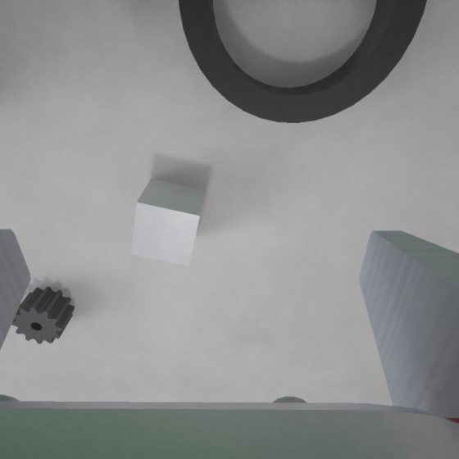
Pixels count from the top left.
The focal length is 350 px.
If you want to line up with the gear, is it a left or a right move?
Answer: left
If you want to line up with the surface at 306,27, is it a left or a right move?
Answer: right
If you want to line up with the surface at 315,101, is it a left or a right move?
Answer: right
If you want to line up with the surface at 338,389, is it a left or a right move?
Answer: right
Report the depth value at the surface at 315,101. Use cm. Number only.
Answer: 16.3
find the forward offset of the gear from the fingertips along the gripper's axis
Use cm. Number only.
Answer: 9.3
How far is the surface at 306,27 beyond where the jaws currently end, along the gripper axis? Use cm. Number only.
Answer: 11.9
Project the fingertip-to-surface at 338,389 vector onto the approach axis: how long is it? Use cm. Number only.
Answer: 10.4
